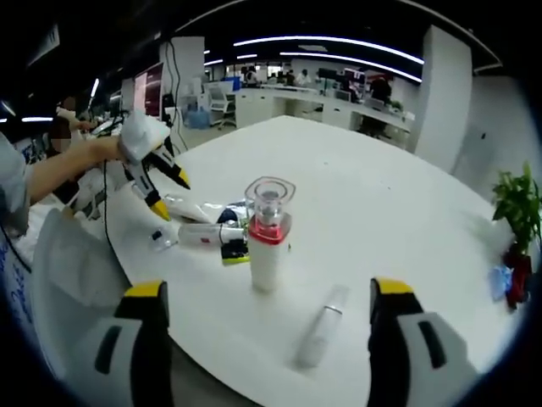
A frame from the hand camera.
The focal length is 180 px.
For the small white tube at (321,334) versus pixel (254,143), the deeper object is pixel (254,143).
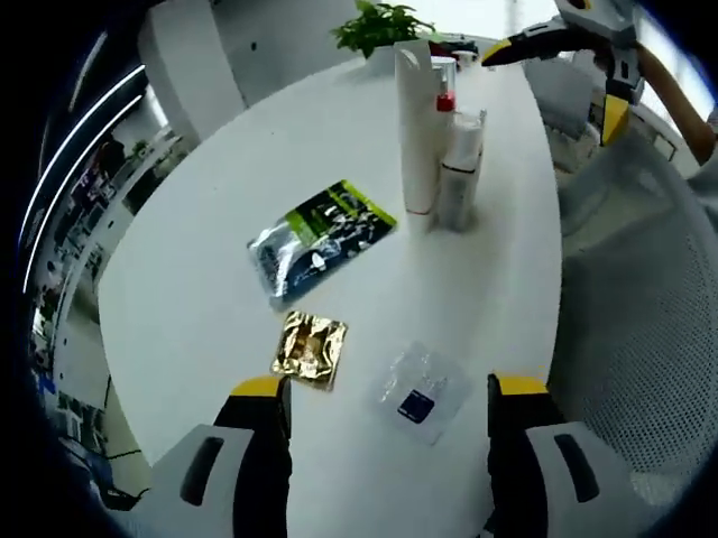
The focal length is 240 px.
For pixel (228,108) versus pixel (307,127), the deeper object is pixel (228,108).
